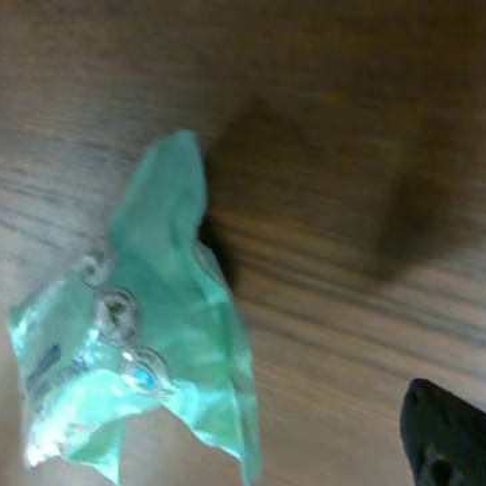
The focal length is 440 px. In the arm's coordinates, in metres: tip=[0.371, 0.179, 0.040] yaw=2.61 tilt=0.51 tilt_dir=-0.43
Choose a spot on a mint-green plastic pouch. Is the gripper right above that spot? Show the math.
Mint-green plastic pouch: at (128, 335)
Where the gripper would land: (207, 371)
Gap right in the image ~ -0.017 m
Gap up in the image ~ 0.009 m
Image right, in the arm's axes = (cos(yaw), sin(yaw)) = (cos(2.61), sin(2.61)) = (-0.862, 0.507)
Image up, in the arm's axes = (-sin(yaw), cos(yaw)) = (-0.507, -0.862)
Move = gap right * image right + gap up * image up = -0.017 * (-0.862, 0.507) + 0.009 * (-0.507, -0.862) = (0.010, -0.016) m
New position = tip + move = (0.371, 0.179) + (0.010, -0.016) = (0.381, 0.163) m
Distance to move = sqrt(0.010**2 + (-0.016)**2) = 0.019 m
Lined up (within 0.02 m)? 0.019 < 0.02, so yes
